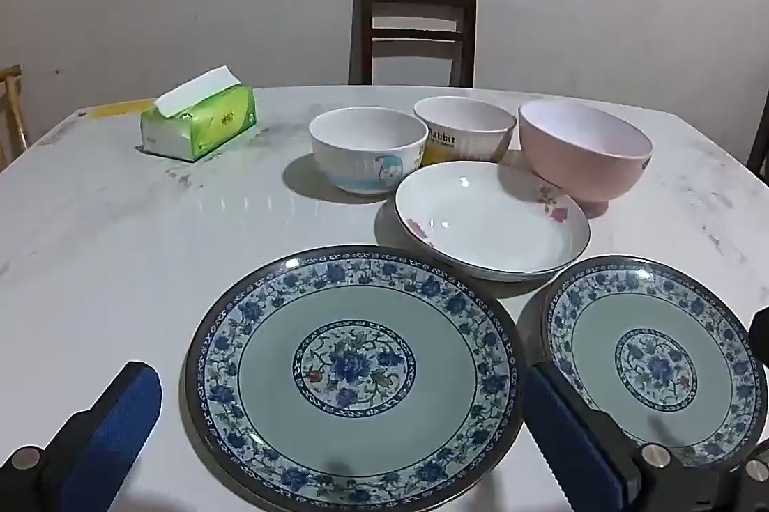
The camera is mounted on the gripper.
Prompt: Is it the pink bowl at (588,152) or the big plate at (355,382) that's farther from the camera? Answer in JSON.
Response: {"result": "pink bowl"}

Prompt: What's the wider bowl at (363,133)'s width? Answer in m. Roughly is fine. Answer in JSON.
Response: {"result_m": 0.10}

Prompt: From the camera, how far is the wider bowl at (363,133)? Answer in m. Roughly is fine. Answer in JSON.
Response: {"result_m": 0.45}

